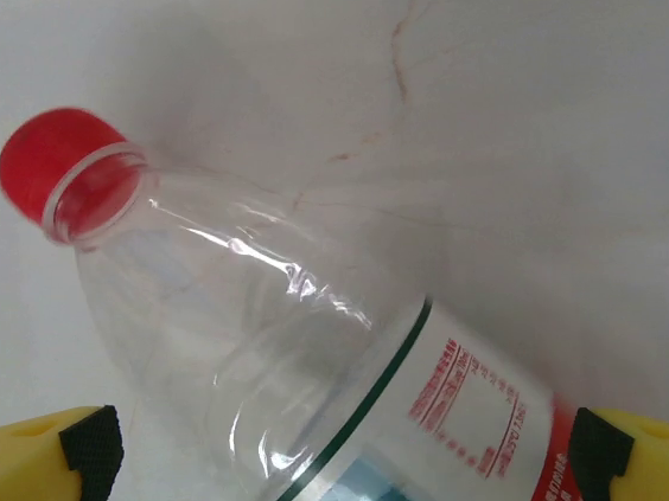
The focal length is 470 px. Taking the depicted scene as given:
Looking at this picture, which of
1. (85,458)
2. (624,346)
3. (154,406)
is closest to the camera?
(85,458)

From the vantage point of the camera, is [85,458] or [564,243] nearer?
[85,458]

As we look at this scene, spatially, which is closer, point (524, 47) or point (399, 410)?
point (399, 410)

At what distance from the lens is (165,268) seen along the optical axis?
15.1 cm

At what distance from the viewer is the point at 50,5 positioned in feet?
0.512

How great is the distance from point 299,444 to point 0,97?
15.4 cm

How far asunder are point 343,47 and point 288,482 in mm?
121

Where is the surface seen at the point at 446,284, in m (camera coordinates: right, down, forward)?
(0.034, 0.010, 0.141)

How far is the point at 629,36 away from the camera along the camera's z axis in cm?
13.3

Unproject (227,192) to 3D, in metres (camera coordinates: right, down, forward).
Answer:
(-0.034, -0.018, 0.149)

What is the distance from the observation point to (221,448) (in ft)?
0.498

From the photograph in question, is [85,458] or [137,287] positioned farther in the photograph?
[137,287]

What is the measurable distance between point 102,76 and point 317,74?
71 millimetres

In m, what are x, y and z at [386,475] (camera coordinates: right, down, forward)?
(0.010, 0.042, 0.086)

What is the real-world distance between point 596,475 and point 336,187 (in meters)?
0.099

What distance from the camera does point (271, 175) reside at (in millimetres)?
147

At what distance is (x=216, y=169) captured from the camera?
150 mm

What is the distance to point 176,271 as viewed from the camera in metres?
0.151

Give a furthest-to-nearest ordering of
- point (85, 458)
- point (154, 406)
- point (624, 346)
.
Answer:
point (154, 406), point (624, 346), point (85, 458)

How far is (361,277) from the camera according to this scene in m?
0.144

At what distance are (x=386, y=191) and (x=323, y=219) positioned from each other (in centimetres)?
2.1

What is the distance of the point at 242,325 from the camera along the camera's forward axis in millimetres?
149

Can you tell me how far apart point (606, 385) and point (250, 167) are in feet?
0.416
